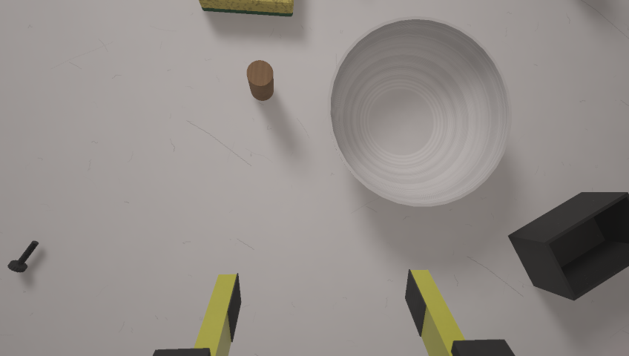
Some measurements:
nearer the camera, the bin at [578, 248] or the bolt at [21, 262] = The bolt.
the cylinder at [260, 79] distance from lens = 31.8 centimeters.
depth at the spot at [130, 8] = 35.8 centimeters.
